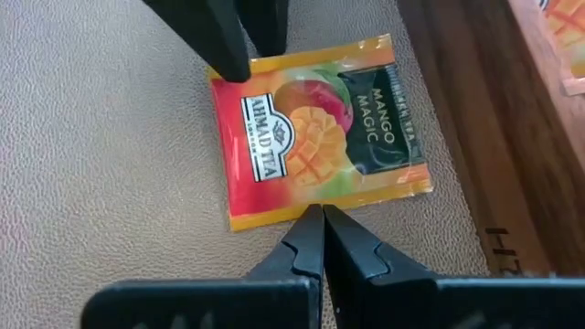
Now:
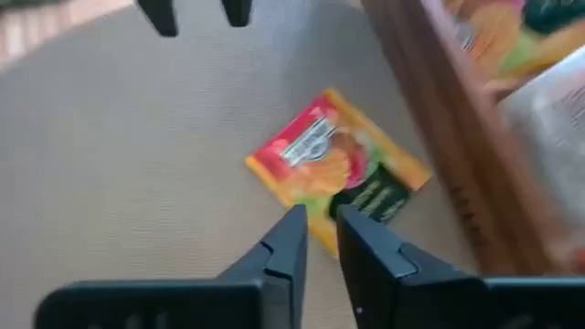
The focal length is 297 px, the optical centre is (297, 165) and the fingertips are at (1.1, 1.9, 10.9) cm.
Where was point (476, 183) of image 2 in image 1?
[533, 224]
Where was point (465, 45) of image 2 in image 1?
[541, 1]
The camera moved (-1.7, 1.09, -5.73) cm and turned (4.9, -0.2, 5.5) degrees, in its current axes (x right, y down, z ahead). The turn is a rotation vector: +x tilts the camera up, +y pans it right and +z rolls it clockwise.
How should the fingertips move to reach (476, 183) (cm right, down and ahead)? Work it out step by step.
Match in image 1: (533, 224)
Lens distortion: small
Without the rotation = (533, 224) rotated by (-4.9, 0.2, -5.5) degrees = (545, 227)
Disparity in x = 545 - 476 = 69 px
Pixels from centre = 545 - 297 = 248 px
Depth = (focal length × move right - pixels from centre × move ahead) / disparity = (297 × (-1.7) - 248 × (-5.73)) / 69 = (-504.9 - (-1421.04)) / 69 = 916.14 / 69 = 13.3 cm
Right of the camera = (x - centre x) × depth / focal length = (476 - 297) × 13.3 / 297 = 8.0 cm
Down from the camera = (y - centre y) × depth / focal length = (183 - 165) × 13.3 / 297 = 0.8 cm
Offset = (right, down, depth) - fingertips = (8.0, 0.8, 13.3) - (1.1, 1.9, 10.9) = (6.9, -1.1, 2.4) cm
Between the fingers? no
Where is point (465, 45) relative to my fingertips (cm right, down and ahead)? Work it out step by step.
Match in image 1: (541, 1)
Lens distortion: small
Without the rotation = (541, 1) rotated by (-4.9, 0.2, -5.5) degrees = (517, 11)
Disparity in x = 517 - 465 = 52 px
Pixels from centre = 517 - 297 = 220 px
Depth = (focal length × move right - pixels from centre × move ahead) / disparity = (297 × (-1.7) - 220 × (-5.73)) / 52 = (-504.9 - (-1260.6)) / 52 = 755.7 / 52 = 14.5 cm
Right of the camera = (x - centre x) × depth / focal length = (465 - 297) × 14.5 / 297 = 8.2 cm
Down from the camera = (y - centre y) × depth / focal length = (45 - 165) × 14.5 / 297 = -5.9 cm
Offset = (right, down, depth) - fingertips = (8.2, -5.9, 14.5) - (1.1, 1.9, 10.9) = (7.1, -7.8, 3.6) cm
Between the fingers? no
